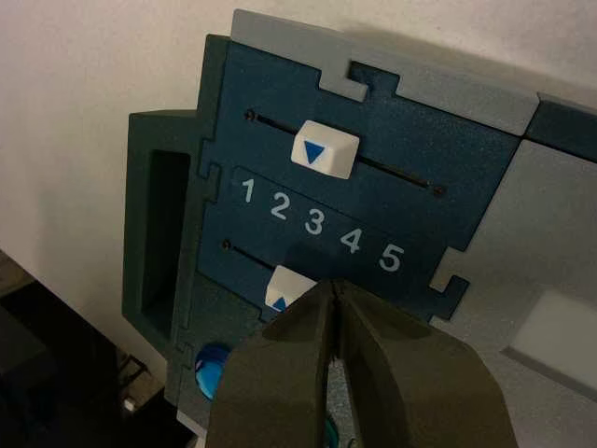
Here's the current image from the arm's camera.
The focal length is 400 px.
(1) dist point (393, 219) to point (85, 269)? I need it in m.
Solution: Close to 0.361 metres.
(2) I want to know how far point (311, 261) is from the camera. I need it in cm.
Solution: About 15.1 centimetres from the camera.
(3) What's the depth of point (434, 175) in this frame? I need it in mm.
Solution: Its depth is about 119 millimetres.
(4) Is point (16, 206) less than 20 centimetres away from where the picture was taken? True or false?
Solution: false
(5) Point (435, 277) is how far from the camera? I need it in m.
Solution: 0.129 metres or so.
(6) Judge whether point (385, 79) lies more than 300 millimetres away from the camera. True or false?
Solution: false
